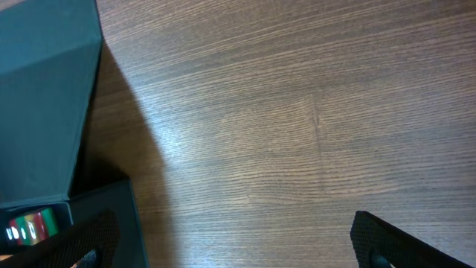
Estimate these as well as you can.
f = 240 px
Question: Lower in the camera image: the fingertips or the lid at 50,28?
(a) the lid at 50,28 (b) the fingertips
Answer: (b) the fingertips

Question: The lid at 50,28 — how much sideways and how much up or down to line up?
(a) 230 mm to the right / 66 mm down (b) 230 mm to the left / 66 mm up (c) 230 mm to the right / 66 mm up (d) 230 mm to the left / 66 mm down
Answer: (b) 230 mm to the left / 66 mm up

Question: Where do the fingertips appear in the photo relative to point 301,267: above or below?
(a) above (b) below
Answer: (a) above

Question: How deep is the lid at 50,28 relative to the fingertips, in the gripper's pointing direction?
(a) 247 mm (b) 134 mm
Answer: (a) 247 mm

